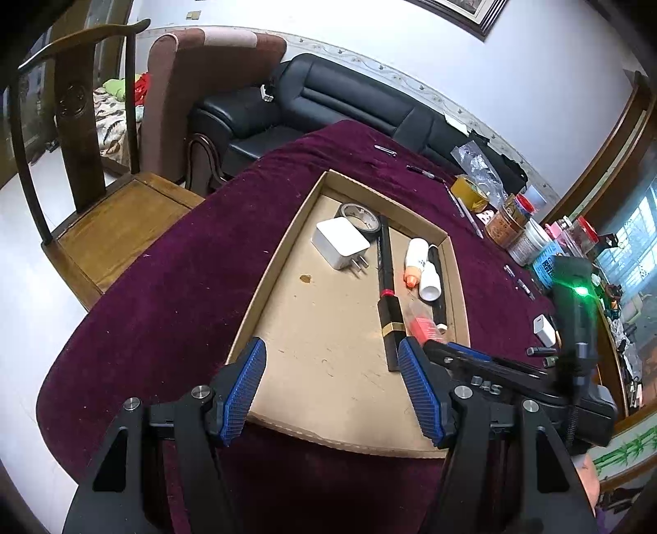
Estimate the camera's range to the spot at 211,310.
18.2 cm
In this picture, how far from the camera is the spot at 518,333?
34.6 cm
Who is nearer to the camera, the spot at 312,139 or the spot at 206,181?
the spot at 312,139
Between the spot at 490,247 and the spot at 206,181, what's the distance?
133.6 cm
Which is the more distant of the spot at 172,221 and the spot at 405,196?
the spot at 172,221
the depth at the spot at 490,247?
48.3 cm
